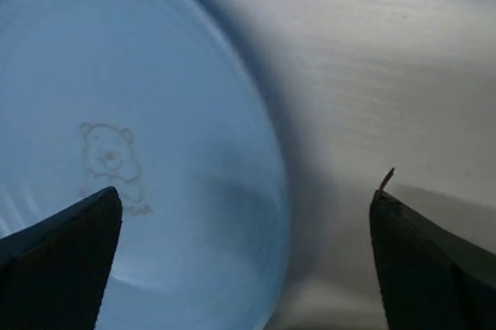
the light blue plate @ 74,74 forward distance from tips along the approach axis: 75 mm
fingers to the bear emblem @ 111,163 forward along the approach axis: 49 mm
TCP lateral offset to the bear emblem @ 111,163: Left by 64 mm
